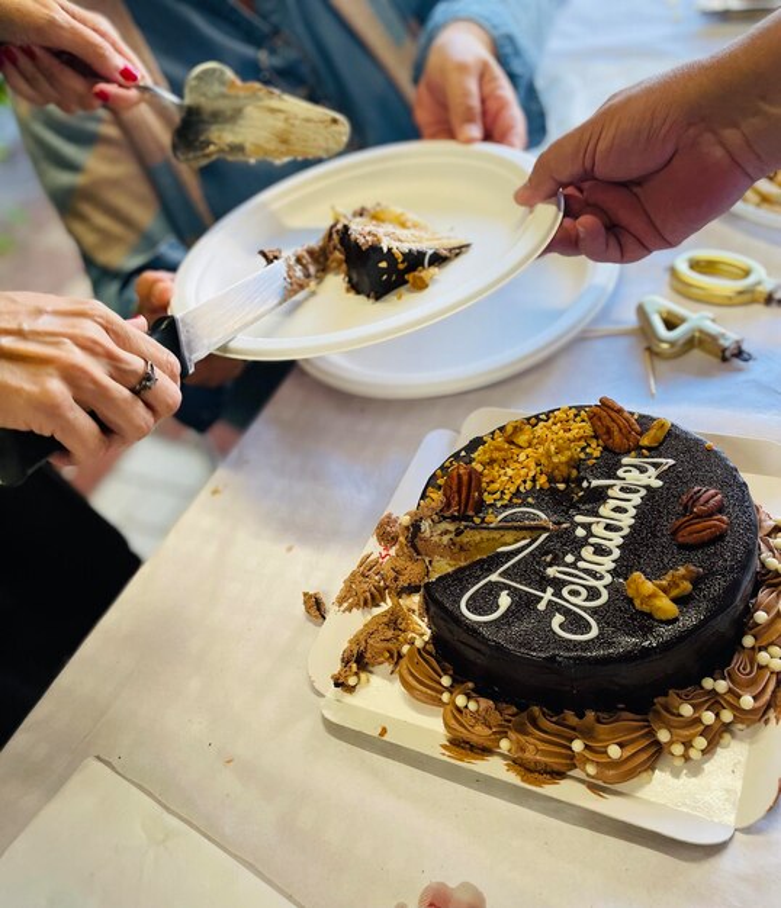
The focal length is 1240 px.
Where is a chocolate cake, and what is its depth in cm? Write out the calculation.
Position in the image: (588, 567)
Endpoints: (455, 666), (745, 486)
Apparent span = √((745 - 455)² + (666 - 486)²) = 341 px
Real span ≈ 15.1 cm
Depth = focal length · real span / apparent span = 1240 · 15.1 / 341 = 54.9 cm
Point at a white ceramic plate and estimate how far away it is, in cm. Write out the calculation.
Position in the image: (369, 182)
Endpoints: (174, 300), (558, 202)
Apparent span = √((558 - 174)² + (300 - 202)²) = 396 px
Real span ≈ 23.5 cm
Depth = focal length · real span / apparent span = 1240 · 23.5 / 396 = 73.6 cm
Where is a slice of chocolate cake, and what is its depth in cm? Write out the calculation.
Position in the image: (372, 253)
Endpoints: (266, 260), (469, 244)
Apparent span = √((469 - 266)² + (260 - 244)²) = 204 px
Real span ≈ 11.4 cm
Depth = focal length · real span / apparent span = 1240 · 11.4 / 204 = 69.3 cm
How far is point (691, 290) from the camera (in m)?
0.716
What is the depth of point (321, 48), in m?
0.837
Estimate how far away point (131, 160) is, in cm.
82.0
